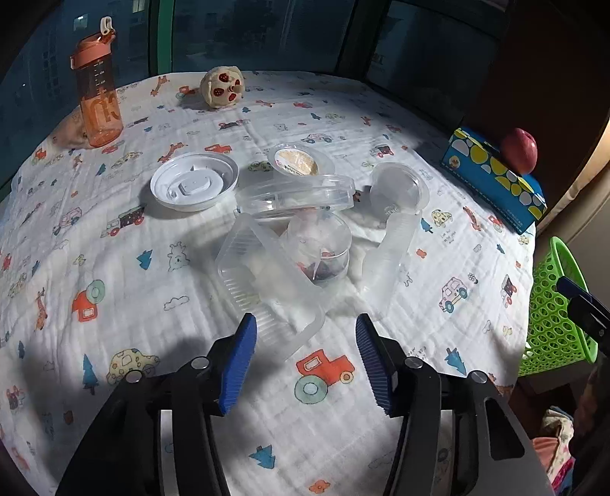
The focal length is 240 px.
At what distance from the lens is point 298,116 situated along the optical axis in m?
0.367

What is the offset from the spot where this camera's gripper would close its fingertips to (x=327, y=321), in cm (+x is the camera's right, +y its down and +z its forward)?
(1.7, 1.1, 3.8)

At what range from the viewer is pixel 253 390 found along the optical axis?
0.435 feet

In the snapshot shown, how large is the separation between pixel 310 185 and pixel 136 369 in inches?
7.08

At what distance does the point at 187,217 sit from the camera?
7.93 inches

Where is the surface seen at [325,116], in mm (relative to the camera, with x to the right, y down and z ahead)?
(41, -273, 388)

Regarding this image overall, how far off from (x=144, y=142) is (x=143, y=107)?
0.176 metres

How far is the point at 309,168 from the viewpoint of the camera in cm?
24.1

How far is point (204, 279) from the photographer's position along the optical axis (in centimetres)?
17.1

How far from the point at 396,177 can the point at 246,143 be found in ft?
0.661

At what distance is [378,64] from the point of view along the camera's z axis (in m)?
0.625

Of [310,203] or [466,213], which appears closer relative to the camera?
[310,203]

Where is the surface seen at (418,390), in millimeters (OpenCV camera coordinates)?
(36, 41, 59)

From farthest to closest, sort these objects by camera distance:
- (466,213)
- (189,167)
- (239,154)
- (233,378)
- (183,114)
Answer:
1. (183,114)
2. (466,213)
3. (239,154)
4. (189,167)
5. (233,378)

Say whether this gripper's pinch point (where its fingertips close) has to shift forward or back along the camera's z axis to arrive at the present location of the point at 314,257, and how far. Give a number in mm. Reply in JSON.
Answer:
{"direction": "forward", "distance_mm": 20}

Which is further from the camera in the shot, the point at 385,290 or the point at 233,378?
the point at 385,290

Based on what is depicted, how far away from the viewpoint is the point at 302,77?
515mm

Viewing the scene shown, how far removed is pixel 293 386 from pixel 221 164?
0.765ft

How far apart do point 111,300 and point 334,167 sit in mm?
286

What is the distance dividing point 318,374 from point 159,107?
533 mm

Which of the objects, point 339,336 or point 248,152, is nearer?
point 339,336

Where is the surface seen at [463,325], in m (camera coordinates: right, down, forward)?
(0.152, 0.063, 0.182)

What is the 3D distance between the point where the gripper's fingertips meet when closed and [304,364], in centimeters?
4.0

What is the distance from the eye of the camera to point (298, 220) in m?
0.156

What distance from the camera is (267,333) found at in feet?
0.514

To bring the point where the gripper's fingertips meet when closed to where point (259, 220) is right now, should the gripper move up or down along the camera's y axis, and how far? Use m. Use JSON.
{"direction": "up", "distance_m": 0.060}

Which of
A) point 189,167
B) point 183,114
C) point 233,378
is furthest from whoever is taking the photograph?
point 183,114
